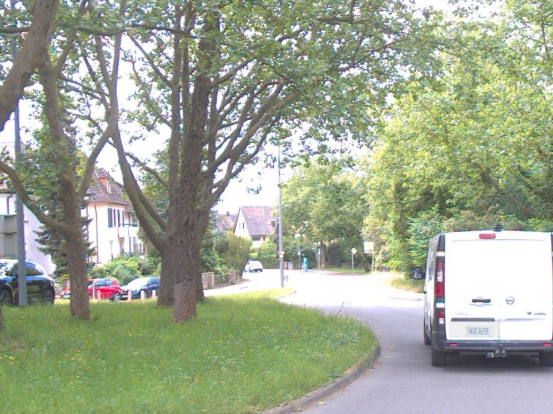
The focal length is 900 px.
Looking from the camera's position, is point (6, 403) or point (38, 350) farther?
point (38, 350)

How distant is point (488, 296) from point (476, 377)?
1105 mm

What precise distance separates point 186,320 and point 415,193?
3090cm

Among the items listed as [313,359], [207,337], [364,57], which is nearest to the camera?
[313,359]

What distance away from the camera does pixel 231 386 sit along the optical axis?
9.22 meters

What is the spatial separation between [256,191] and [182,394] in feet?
82.3

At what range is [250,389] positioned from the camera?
912 cm

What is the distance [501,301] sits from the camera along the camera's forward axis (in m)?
12.0

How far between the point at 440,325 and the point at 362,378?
138cm

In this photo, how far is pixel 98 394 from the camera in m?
8.43

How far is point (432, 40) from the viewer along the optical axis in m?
16.9

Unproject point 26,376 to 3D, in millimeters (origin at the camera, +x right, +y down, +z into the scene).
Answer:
(-2615, 1707, 9627)

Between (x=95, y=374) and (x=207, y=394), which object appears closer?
(x=207, y=394)

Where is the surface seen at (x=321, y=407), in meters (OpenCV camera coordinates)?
(0.48, 2.03, 9.44)

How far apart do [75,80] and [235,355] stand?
1932cm

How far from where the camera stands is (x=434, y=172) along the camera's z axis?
4216 cm

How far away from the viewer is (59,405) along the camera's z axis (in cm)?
764

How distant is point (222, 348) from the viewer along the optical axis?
1255 centimetres

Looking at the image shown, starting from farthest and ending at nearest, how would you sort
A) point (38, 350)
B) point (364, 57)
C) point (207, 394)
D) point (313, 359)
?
1. point (364, 57)
2. point (38, 350)
3. point (313, 359)
4. point (207, 394)

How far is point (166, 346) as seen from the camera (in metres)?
13.1

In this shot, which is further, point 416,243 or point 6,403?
point 416,243

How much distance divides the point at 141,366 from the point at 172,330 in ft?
19.3

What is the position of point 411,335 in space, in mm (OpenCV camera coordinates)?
(2825, 2552, 18525)
